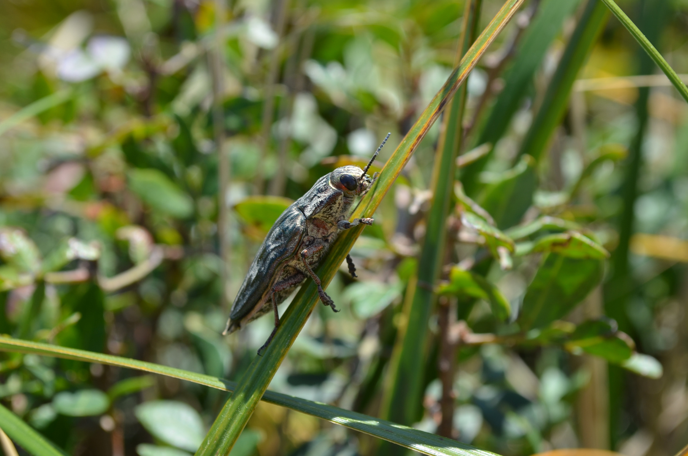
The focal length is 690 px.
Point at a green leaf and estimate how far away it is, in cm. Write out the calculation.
Pixel: (571, 246)
Opposite edges: (535, 241), (608, 252)
Size in the image = sqrt((608 - 535)^2 + (252 - 241)^2) = 74 px
Real size ≈ 1.1 cm
Distance from the camera = focal length * real size / size in the image = 690 * 1.1 / 74 = 10.3 cm
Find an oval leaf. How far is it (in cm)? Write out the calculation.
Pixel: (558, 289)
Opposite edges: (519, 323), (598, 259)
Size in the image = sqrt((598 - 519)^2 + (323 - 259)^2) = 102 px
Real size ≈ 1.7 cm
Distance from the camera = focal length * real size / size in the image = 690 * 1.7 / 102 = 11.5 cm
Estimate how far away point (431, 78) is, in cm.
16.5
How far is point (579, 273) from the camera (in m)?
0.115
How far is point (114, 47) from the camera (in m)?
0.163
